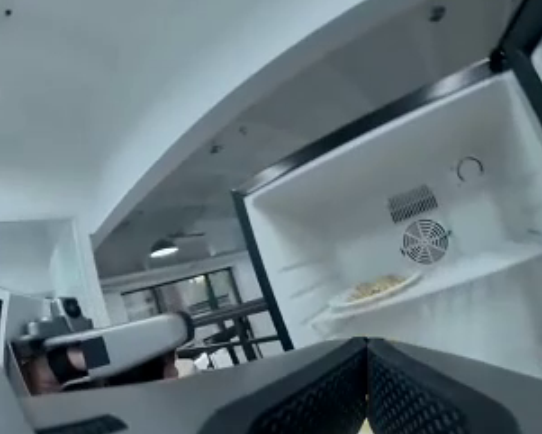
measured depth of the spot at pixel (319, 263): 0.476 metres
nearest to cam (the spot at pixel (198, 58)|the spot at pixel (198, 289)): The spot at pixel (198, 58)
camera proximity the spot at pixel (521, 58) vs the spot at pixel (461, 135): The spot at pixel (521, 58)
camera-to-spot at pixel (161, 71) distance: 2.173 metres
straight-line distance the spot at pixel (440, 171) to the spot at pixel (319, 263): 0.274 metres
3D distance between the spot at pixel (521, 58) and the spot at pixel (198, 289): 7.295 metres
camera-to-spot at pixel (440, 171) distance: 0.409 metres
